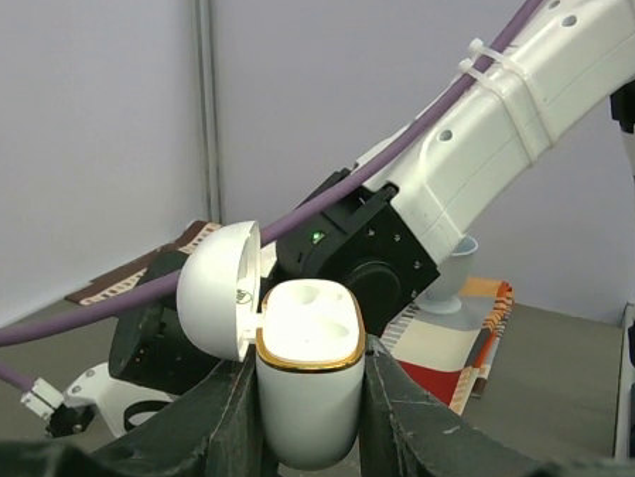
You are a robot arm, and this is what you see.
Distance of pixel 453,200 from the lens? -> About 29.1 cm.
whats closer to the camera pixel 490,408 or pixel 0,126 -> Pixel 490,408.
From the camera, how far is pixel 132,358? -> About 25.4 cm.
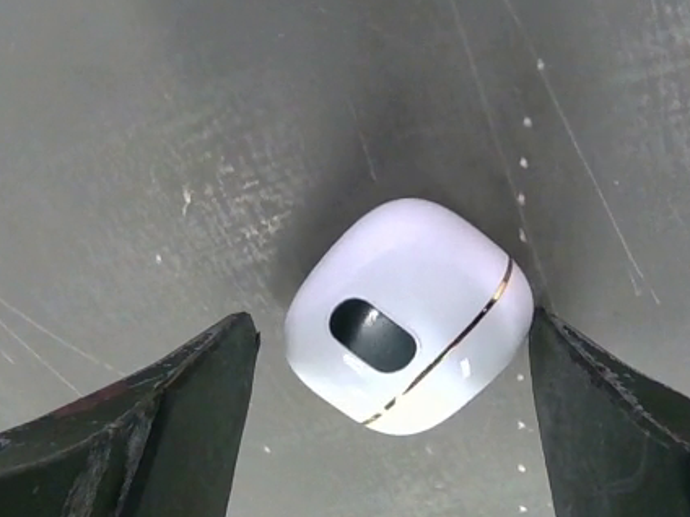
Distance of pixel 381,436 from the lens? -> About 17.5 cm.
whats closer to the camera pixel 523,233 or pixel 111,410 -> Pixel 111,410.
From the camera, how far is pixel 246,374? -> About 14.2 cm.
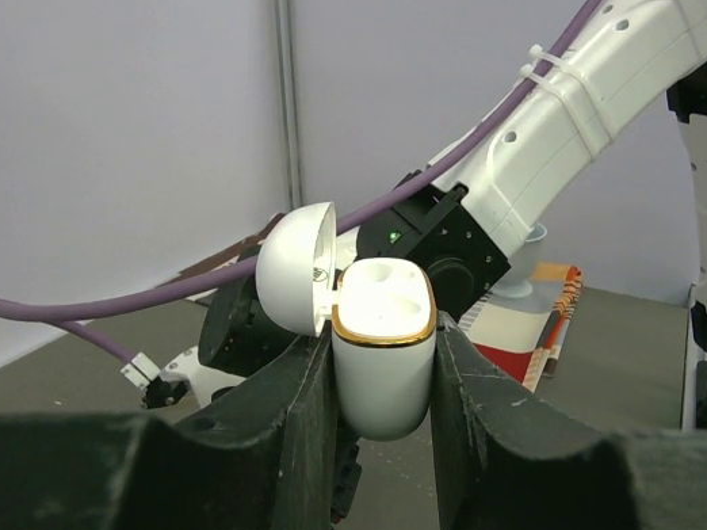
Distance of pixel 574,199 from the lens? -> About 79.8 cm.
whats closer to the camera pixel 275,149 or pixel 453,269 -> Pixel 453,269.
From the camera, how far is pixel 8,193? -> About 63.9 cm.
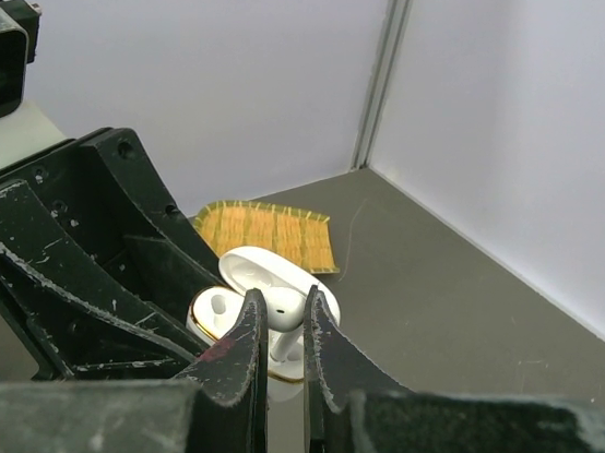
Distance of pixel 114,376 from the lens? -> About 17.0 cm.
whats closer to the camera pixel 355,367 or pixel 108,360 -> Pixel 355,367.
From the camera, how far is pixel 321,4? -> About 68.8 cm.
